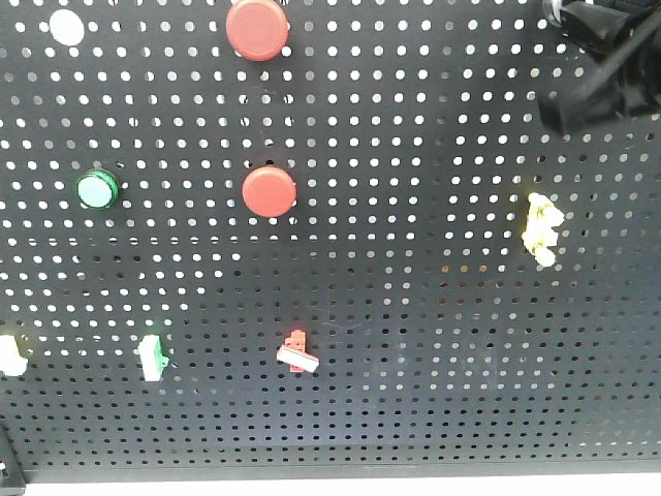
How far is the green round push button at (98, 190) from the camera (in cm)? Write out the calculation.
Actual size ≈ 3.1 cm
Edges: (76, 190), (119, 190)
Apparent size = 119 − 76 = 43 px
Focal length ≈ 510 px
Depth = focal length × actual size ÷ apparent size = 510 × 3.1 ÷ 43 = 36.8 cm
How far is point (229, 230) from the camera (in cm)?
40.4
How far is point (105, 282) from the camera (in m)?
0.43
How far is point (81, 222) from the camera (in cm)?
40.0
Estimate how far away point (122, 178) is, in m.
0.38
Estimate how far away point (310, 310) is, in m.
0.44
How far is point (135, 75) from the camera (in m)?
0.35
